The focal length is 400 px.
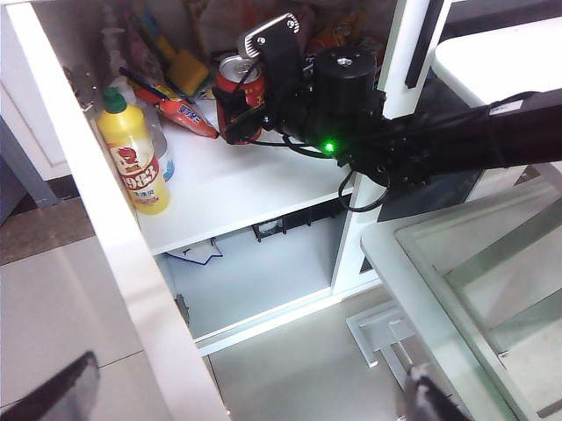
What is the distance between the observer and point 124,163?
0.595 meters

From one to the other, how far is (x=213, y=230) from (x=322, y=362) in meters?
0.552

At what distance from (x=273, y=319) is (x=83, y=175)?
0.907m

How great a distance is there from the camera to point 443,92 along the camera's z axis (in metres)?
0.555

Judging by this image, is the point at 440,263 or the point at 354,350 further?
the point at 354,350

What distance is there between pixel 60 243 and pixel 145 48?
714mm

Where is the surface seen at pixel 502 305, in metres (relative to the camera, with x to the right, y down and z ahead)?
(0.367, 0.161, 0.686)

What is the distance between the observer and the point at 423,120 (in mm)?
364

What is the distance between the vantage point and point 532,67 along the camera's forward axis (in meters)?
0.475

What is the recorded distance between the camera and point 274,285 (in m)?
1.068

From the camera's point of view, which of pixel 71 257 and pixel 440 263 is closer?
pixel 440 263

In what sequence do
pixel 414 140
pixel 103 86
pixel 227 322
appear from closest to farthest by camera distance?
pixel 414 140
pixel 103 86
pixel 227 322

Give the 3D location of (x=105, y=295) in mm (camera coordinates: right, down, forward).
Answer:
(-506, 232, 1111)

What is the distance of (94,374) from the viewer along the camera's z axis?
0.311 feet

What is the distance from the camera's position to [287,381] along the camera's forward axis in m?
1.015

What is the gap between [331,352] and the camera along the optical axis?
105.3 cm

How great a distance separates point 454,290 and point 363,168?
415mm

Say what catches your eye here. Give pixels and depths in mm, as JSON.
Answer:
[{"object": "small red beverage can", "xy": [239, 83], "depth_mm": 487}]
